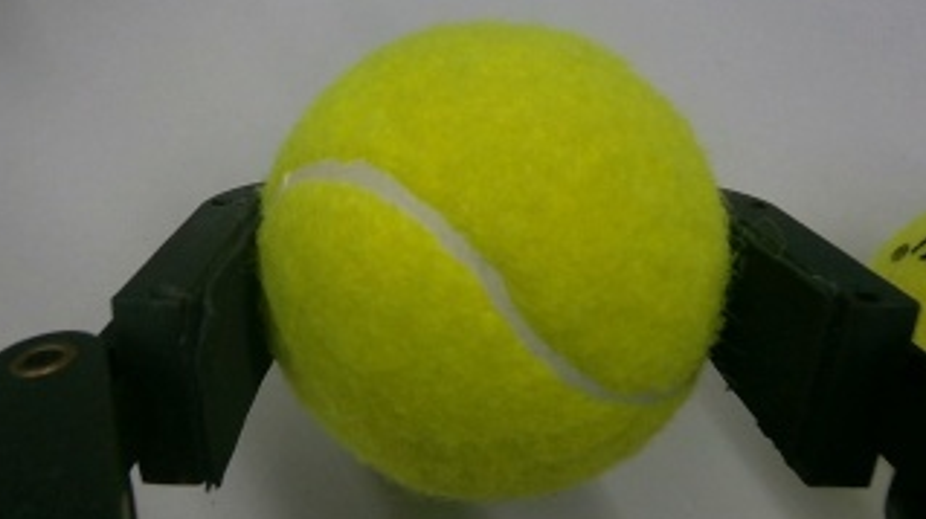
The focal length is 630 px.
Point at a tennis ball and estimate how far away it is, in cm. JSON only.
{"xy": [494, 239], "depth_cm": 6.4}
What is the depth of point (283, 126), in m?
0.159
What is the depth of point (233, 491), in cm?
12.2
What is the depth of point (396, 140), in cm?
6.9
